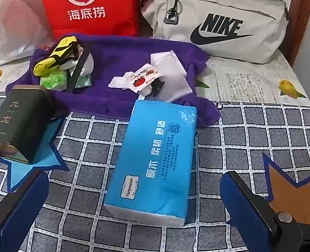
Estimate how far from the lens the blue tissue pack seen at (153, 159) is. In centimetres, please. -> About 23 cm from the camera.
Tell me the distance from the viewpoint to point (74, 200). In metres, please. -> 0.26 m, roughly.
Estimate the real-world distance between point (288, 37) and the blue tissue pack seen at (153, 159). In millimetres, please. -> approx 628 mm
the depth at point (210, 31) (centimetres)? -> 41 cm from the camera.
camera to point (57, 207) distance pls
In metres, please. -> The camera is 0.25 m from point (57, 207).
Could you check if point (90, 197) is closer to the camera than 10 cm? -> no
